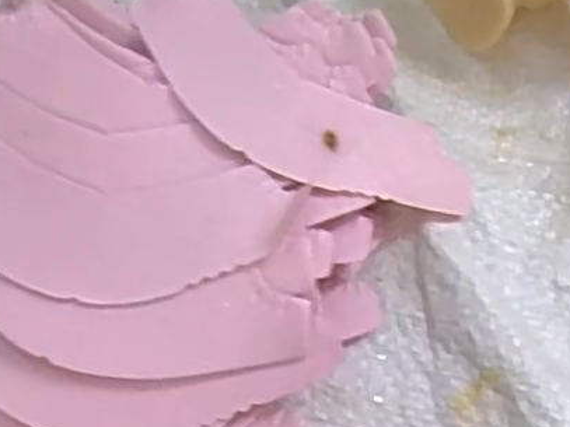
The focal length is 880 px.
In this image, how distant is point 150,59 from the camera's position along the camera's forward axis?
10.11 inches

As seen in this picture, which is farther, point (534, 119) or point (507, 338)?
point (534, 119)

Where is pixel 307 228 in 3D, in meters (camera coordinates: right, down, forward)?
(0.006, 0.004, 0.235)

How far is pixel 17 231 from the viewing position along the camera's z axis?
0.240 metres

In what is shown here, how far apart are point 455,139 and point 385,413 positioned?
0.291ft

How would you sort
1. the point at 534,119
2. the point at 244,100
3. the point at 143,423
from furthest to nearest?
the point at 534,119, the point at 244,100, the point at 143,423

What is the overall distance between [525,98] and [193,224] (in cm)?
11.8

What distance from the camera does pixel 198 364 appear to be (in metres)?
0.224

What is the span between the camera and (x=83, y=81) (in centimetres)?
25.1

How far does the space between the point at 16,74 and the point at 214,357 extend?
0.331ft

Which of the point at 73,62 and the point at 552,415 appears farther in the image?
the point at 73,62

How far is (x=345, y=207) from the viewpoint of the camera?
241 millimetres

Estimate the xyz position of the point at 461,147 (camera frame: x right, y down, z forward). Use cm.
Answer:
(5.5, -2.0, 27.2)

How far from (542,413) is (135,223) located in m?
0.118

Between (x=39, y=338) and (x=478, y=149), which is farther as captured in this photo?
(x=478, y=149)

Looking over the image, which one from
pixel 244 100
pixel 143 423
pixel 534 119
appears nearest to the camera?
pixel 143 423

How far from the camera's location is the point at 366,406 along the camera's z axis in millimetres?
239

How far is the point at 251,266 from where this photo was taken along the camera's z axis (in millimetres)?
229

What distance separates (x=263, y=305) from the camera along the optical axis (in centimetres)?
22.6

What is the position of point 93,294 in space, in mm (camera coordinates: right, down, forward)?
(-50, 21, 230)

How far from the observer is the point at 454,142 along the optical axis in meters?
0.272

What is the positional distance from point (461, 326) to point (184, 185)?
0.085 m

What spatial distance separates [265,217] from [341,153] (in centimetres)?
3.0
